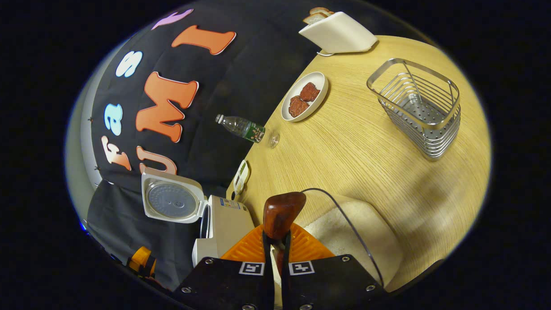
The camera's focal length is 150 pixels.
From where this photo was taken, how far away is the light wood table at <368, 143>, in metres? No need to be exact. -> About 0.20m
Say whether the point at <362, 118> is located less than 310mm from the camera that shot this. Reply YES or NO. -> YES
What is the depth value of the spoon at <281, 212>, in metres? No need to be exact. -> About 0.09m
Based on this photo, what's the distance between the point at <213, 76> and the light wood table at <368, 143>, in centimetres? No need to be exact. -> About 64cm
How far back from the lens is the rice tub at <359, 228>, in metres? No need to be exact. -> About 0.15m
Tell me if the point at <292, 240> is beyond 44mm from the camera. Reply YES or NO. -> YES
